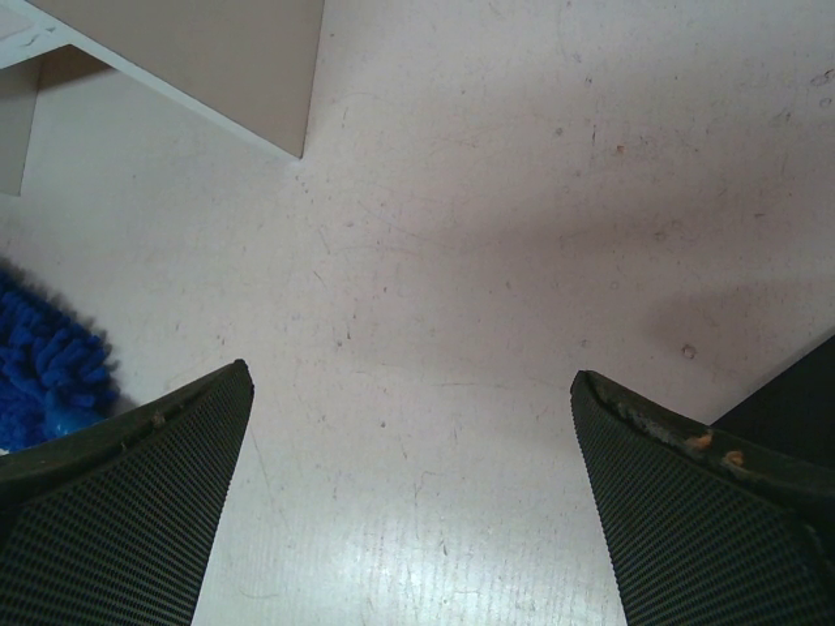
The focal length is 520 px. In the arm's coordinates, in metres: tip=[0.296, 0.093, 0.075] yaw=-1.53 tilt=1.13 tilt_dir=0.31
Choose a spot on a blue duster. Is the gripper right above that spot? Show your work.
Blue duster: at (56, 387)
Where the gripper would land: (493, 389)
Gap right in the picture ≈ -0.268 m
Gap up in the picture ≈ 0.003 m
Picture right, in the arm's axes = (cos(yaw), sin(yaw)) = (cos(-1.53), sin(-1.53)) = (0.041, -0.999)
Picture up, in the arm's axes = (-sin(yaw), cos(yaw)) = (0.999, 0.041)
Move = gap right · picture right + gap up · picture up = -0.268 · (0.041, -0.999) + 0.003 · (0.999, 0.041) = (-0.008, 0.268) m
Goal = tip + move = (0.296, 0.093) + (-0.008, 0.268) = (0.288, 0.361) m
Length of the move = √((-0.008)² + 0.268²) = 0.268 m
Lined up (within 0.02 m)? 0.268 ≥ 0.02, so no
